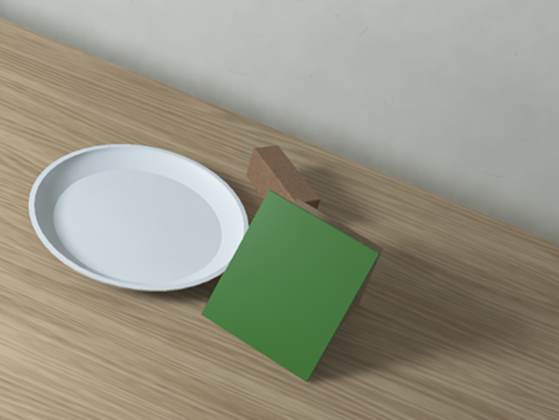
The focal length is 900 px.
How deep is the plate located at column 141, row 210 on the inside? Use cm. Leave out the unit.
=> 1.5
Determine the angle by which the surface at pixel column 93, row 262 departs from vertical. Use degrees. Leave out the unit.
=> 90
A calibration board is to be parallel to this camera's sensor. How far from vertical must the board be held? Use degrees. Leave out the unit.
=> 38
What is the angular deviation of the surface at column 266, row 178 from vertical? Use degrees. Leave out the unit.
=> 0
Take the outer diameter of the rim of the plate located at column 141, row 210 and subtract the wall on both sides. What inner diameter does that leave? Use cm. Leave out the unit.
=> 19.3
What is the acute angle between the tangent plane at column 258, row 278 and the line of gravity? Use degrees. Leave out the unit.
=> 34
